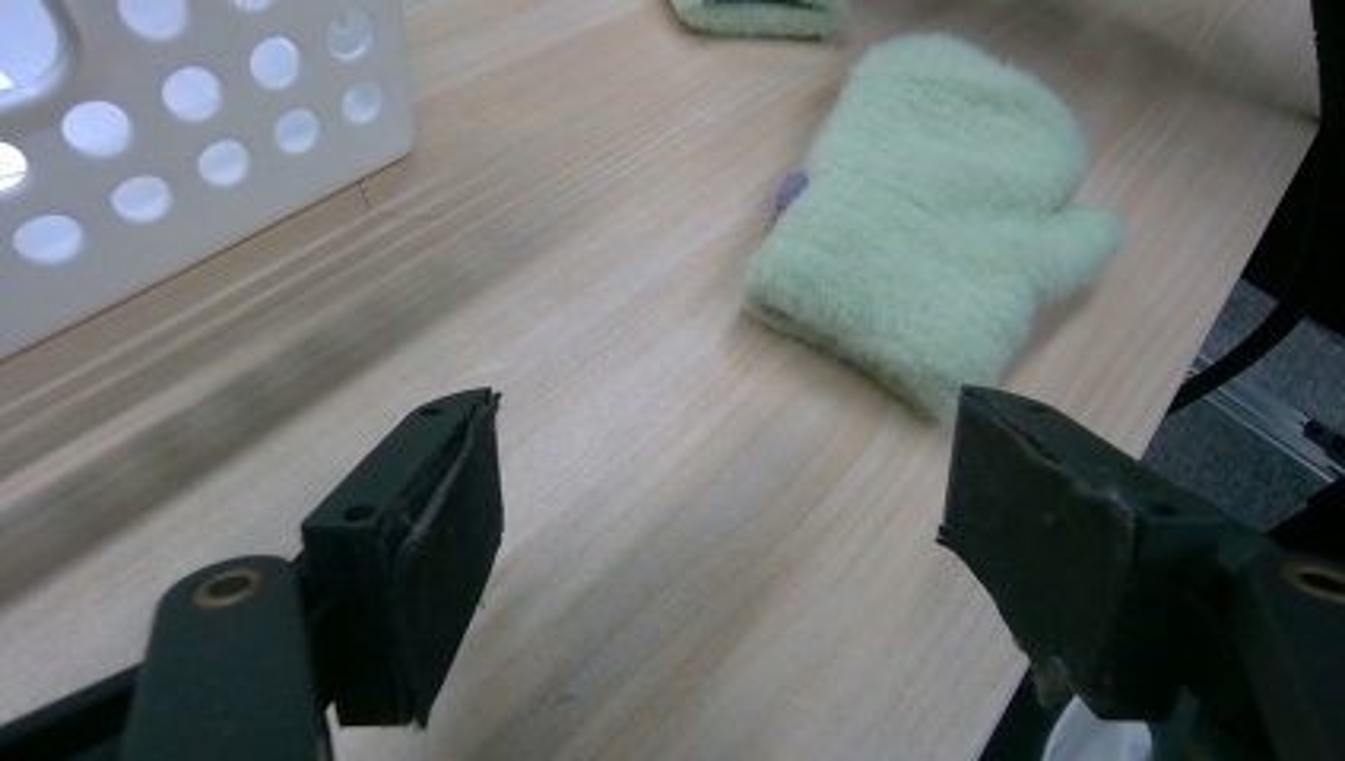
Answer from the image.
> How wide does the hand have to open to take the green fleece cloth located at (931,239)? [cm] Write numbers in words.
seven centimetres
